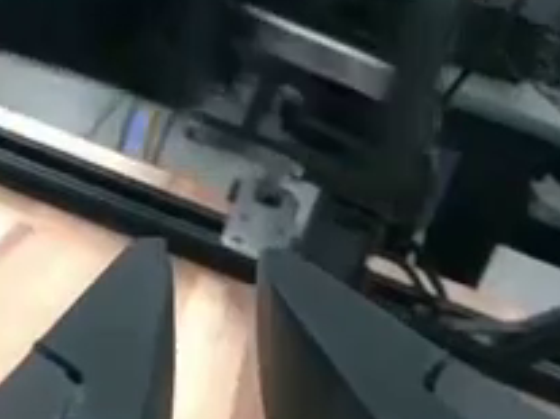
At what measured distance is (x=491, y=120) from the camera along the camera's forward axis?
3.051 ft

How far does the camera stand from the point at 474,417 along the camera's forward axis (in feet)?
0.228

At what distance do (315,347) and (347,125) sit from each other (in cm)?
16.6

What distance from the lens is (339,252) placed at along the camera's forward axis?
2.144 feet

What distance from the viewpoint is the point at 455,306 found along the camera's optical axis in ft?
2.347

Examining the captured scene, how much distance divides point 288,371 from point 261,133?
0.173 m

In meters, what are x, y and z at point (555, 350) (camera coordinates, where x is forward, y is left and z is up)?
(0.660, -0.189, -0.097)

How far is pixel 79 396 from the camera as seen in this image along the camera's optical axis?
0.067 meters

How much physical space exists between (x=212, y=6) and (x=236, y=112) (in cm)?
3.5

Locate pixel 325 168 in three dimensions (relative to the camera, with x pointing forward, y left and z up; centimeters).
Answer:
(24.5, -1.2, 1.1)

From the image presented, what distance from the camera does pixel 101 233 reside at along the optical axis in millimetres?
629

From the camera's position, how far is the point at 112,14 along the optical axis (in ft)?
0.768

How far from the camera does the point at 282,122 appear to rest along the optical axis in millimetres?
256

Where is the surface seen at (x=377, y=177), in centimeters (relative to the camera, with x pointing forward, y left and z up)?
(23.9, -2.5, 0.9)

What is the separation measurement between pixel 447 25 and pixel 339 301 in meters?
0.152

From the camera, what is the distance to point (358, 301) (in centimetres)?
9.2
